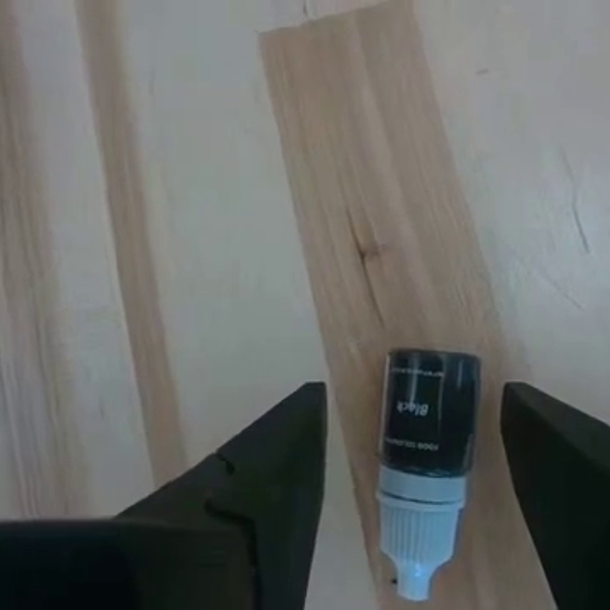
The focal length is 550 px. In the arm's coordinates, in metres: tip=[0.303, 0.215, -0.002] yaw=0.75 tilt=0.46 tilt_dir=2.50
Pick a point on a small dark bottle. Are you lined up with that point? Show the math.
Small dark bottle: pixel (424, 449)
Going straight down, the gripper lands at: (416, 402)
Error right in the image ≈ 0.001 m
Error up in the image ≈ -0.008 m
Image right, in the arm's axes = (cos(yaw), sin(yaw)) = (cos(0.75), sin(0.75)) = (0.732, 0.682)
Image up, in the arm's axes = (-sin(yaw), cos(yaw)) = (-0.682, 0.732)
Move = error right × image right + error up × image up = 0.001 × (0.732, 0.682) + (-0.008) × (-0.682, 0.732) = (0.006, -0.005) m
Goal = tip + move = (0.303, 0.215) + (0.006, -0.005) = (0.309, 0.210) m
Distance to move = √(0.006² + (-0.005)²) = 0.008 m
Lined up (within 0.02 m)? 0.008 < 0.02, so yes
